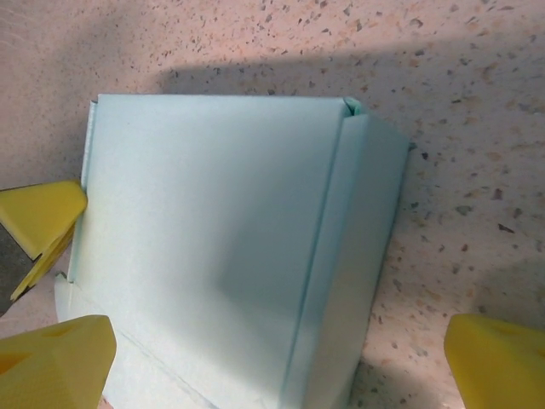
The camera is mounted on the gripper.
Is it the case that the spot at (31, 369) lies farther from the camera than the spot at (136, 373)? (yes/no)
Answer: no
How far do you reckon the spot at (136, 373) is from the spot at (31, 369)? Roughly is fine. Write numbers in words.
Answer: nine centimetres
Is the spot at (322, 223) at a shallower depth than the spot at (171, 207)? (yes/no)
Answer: yes
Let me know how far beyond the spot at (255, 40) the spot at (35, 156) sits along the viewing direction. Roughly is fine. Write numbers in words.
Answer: eighteen centimetres
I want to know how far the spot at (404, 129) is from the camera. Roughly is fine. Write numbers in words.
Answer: eleven centimetres
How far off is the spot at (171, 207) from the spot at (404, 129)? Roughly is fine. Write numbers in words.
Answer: nine centimetres
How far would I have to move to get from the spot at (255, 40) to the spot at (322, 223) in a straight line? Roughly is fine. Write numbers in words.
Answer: eleven centimetres
